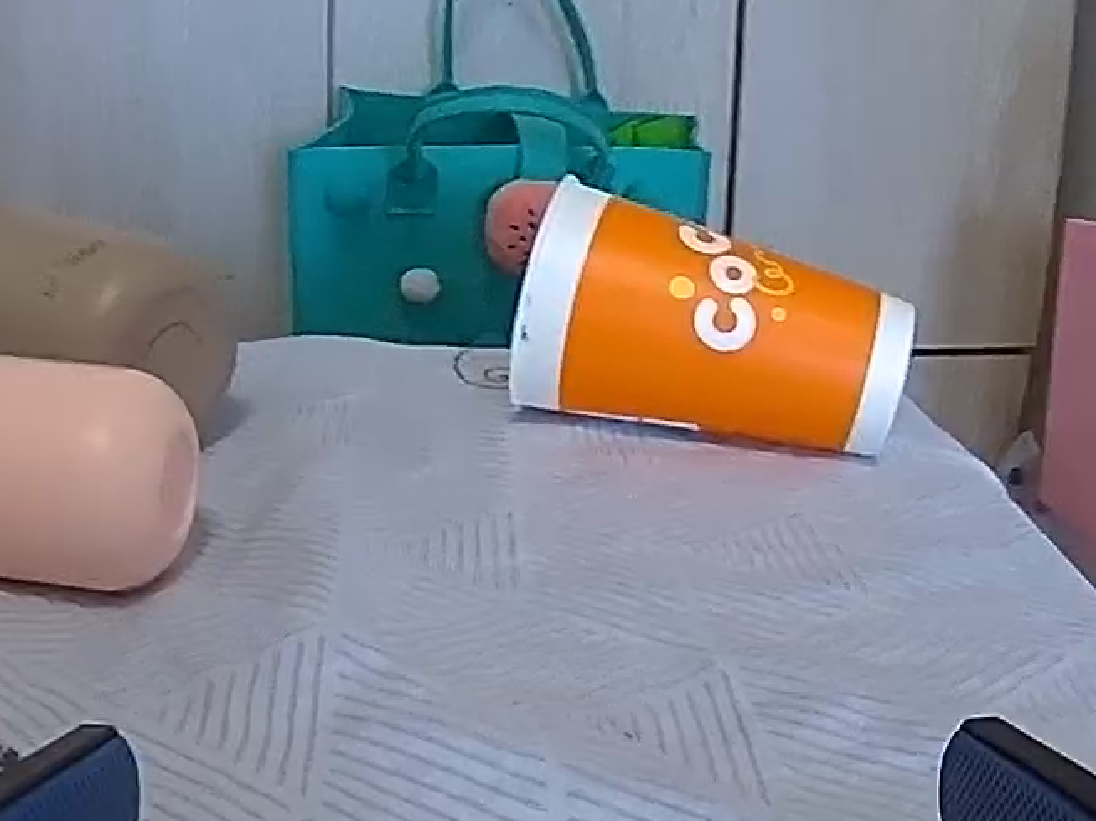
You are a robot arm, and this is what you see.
Q1. Can I get the width of the orange cup? Reply in plain English.
A1. 6.7cm wide.

Q2. Between the teal bag at 391,186 and the orange cup at 642,315, what's the distance? Reply in plain English.
A2. Close to 44.9cm.

Q3. wondering how long the orange cup is
Reply in plain English.
A3. Best guess, 13.7cm.

Q4. Which is nearer to the camera, would you say: the teal bag or the orange cup? Reply in plain English.
A4. The nearer one is the orange cup.

